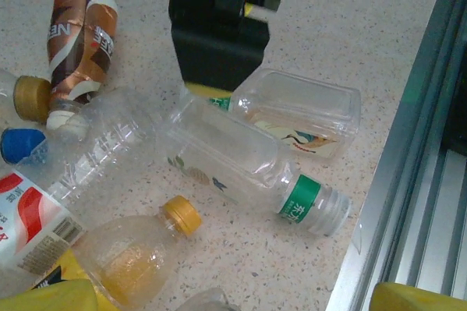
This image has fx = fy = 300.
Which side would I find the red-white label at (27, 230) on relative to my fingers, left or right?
Left.
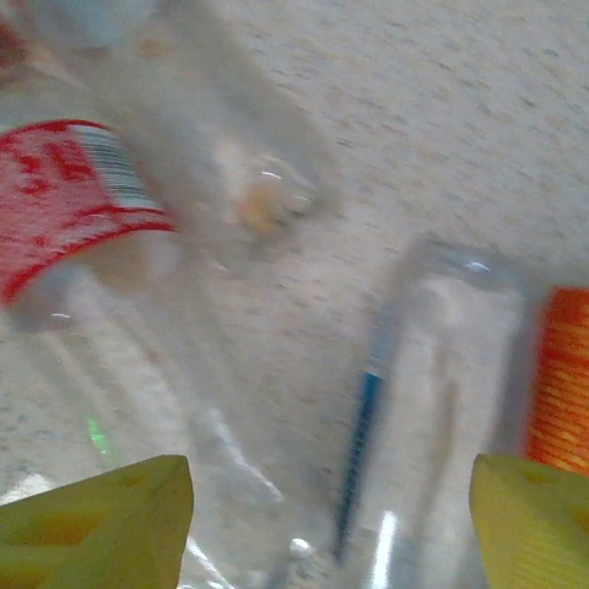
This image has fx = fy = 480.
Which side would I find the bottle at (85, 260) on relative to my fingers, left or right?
Left.
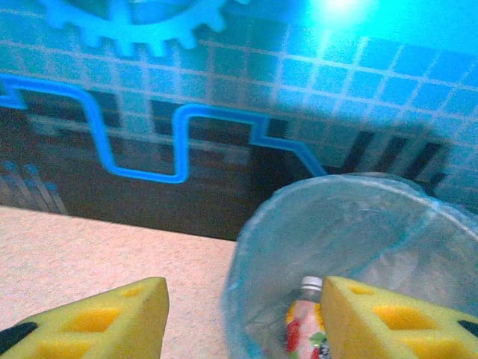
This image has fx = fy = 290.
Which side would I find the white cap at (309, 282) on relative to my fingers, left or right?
Right.
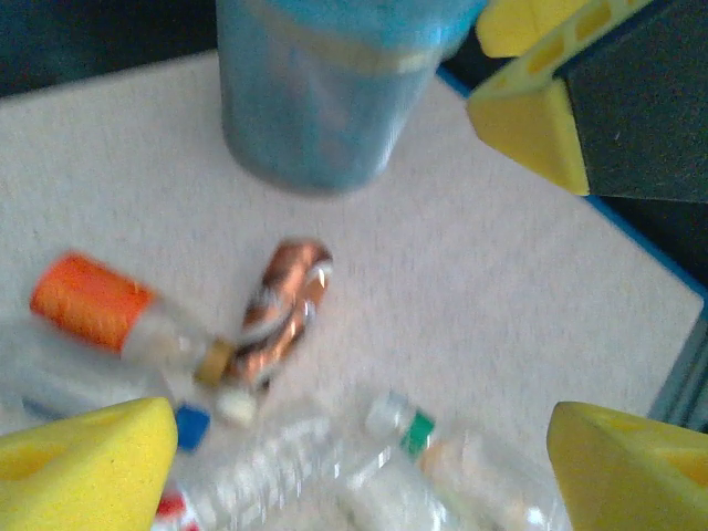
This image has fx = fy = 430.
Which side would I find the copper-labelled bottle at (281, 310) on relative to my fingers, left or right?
Left.
